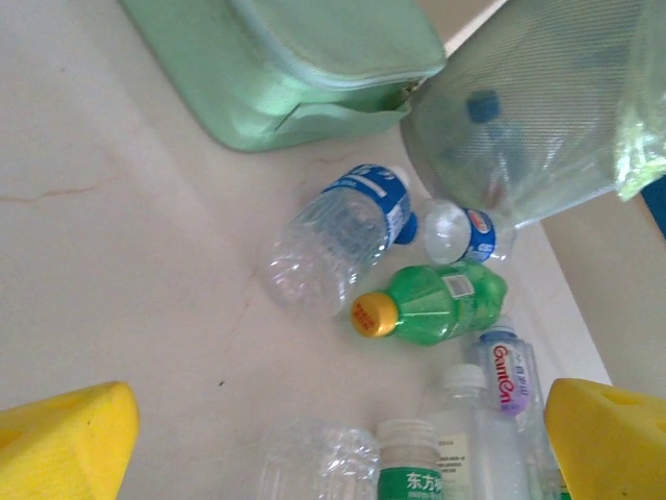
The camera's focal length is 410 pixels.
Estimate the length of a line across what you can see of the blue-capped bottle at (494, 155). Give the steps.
True size ≈ 13.1 cm
Edge pixels: (480, 91), (507, 212)
Size in the image = √((507 - 480)² + (212 - 91)²) = 124 px
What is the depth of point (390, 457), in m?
0.234
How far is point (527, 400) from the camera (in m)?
0.316
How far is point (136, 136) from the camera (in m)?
0.253
